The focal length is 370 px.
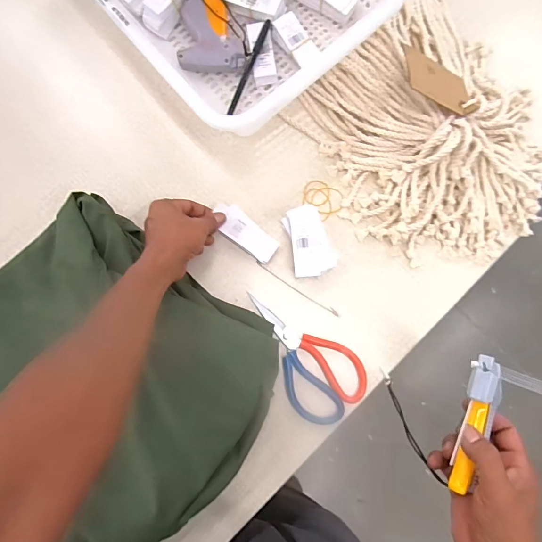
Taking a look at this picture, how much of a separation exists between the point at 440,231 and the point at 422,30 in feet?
0.962

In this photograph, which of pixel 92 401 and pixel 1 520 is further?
pixel 92 401

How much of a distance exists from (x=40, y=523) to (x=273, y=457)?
0.988 feet

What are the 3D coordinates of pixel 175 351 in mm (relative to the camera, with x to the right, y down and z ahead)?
(-106, 89, 410)

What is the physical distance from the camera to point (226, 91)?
1.766 feet

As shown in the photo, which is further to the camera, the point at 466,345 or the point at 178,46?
the point at 466,345

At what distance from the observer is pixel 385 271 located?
507mm

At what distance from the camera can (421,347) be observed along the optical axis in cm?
129.7

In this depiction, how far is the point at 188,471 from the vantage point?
394 millimetres

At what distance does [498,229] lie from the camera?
0.513m

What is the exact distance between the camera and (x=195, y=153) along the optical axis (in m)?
0.532

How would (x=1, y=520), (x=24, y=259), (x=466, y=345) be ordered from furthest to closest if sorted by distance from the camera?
(x=466, y=345) > (x=24, y=259) > (x=1, y=520)

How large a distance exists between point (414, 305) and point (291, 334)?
173 mm

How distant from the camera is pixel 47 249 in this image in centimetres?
43.1

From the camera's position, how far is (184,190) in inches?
20.61

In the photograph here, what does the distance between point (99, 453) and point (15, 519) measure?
61 mm

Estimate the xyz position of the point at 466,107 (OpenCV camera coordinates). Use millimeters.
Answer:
(254, -213, 481)

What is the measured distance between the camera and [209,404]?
1.358 feet

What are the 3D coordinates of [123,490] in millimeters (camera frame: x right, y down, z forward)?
(-153, 228, 383)

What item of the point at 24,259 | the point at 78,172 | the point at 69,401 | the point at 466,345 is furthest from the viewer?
the point at 466,345

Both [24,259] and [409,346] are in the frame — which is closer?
[24,259]

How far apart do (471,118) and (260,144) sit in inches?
11.05

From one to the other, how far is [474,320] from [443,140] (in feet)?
3.317
